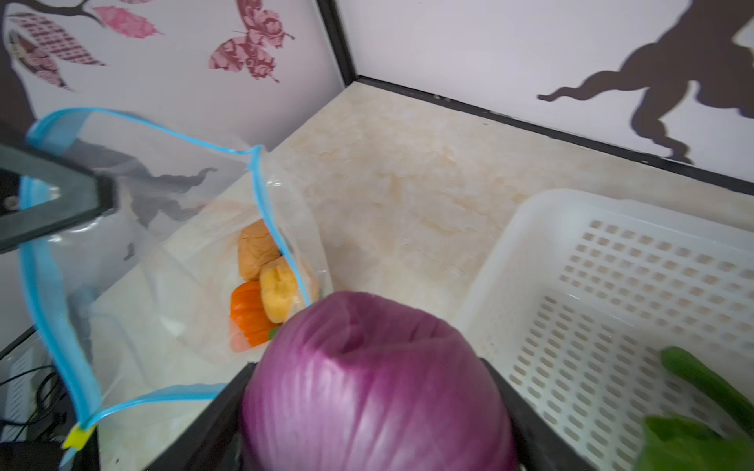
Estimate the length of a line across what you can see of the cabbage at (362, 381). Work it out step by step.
True size ~ 6.1 cm
Endpoints: (249, 381), (493, 381)
Size in pixels = 493 - 249 = 244 px
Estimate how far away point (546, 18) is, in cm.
34.7
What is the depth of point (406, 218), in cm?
38.8
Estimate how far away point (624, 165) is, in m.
0.335
